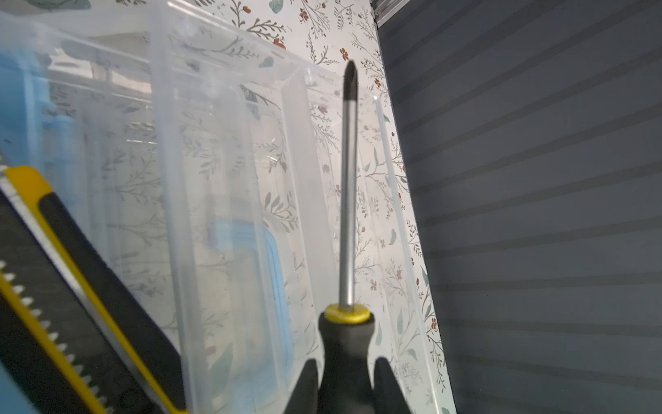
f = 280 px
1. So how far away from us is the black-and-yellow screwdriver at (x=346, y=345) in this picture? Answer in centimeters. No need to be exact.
8 cm.
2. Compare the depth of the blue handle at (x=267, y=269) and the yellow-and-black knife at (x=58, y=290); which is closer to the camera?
The yellow-and-black knife.
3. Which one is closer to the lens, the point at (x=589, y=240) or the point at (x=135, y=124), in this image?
The point at (x=135, y=124).
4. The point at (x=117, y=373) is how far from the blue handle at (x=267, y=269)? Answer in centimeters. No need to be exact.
14 cm.
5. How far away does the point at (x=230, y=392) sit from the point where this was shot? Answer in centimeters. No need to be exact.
20 cm.
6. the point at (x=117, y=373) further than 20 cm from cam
No.
